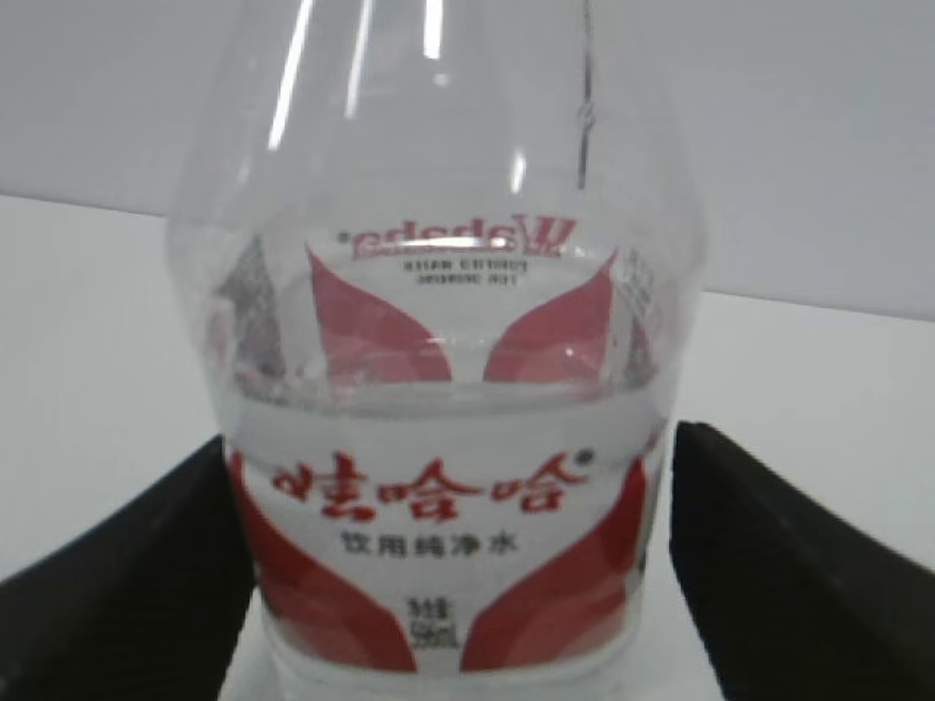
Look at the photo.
The bottle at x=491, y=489 sits 4.4cm from the gripper's fingertips.
